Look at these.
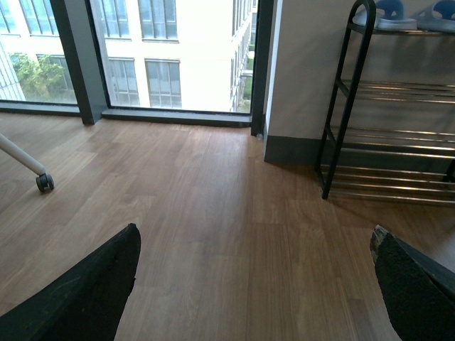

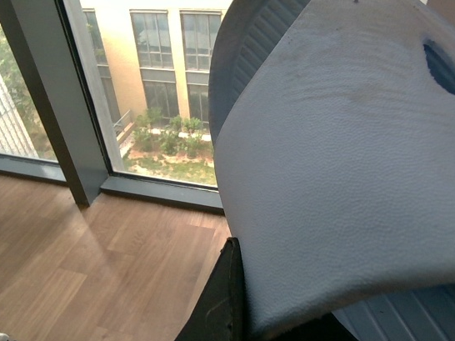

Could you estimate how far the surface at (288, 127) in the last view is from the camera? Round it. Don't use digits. nine centimetres
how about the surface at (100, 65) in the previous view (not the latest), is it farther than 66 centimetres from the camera yes
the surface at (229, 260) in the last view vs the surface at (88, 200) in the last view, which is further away the surface at (88, 200) in the last view
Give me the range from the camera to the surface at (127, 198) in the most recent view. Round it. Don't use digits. one hundred nineteen centimetres
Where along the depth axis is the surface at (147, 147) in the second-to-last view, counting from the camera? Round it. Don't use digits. one hundred twenty-eight centimetres
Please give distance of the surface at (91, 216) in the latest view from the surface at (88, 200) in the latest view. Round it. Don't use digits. six centimetres
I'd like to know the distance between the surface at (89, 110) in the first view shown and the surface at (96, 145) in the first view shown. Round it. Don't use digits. thirty-three centimetres
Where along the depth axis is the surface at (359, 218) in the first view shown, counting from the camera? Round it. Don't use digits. eighty-four centimetres
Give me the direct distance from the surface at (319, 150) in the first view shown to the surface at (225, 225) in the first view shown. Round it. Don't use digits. fifty-one centimetres
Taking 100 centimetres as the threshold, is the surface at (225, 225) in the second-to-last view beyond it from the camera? no
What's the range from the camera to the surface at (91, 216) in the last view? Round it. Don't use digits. one hundred twelve centimetres
